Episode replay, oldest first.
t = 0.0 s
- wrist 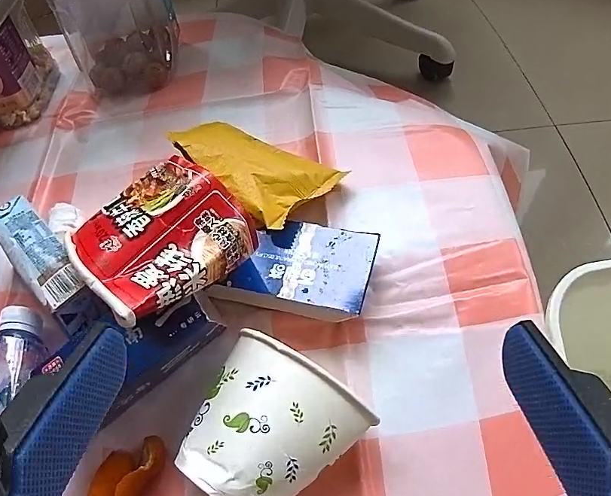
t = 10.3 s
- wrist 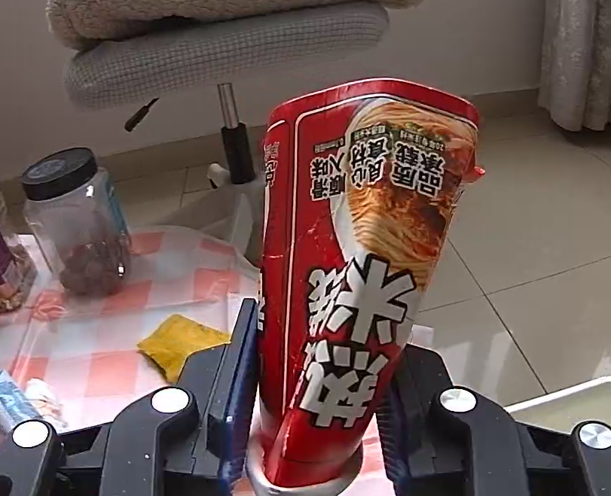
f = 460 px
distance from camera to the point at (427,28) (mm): 1245
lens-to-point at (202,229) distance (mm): 938
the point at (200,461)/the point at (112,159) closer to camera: point at (200,461)
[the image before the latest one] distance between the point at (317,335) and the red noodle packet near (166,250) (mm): 104
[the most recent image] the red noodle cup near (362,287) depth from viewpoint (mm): 74
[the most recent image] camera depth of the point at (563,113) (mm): 1191
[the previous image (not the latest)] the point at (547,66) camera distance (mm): 761
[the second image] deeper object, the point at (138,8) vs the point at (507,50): point at (507,50)
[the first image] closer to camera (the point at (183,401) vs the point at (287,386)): point at (287,386)
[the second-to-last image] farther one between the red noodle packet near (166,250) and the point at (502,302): point at (502,302)
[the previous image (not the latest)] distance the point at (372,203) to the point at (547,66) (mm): 689
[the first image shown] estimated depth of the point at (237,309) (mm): 285
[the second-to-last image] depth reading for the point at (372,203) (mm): 315
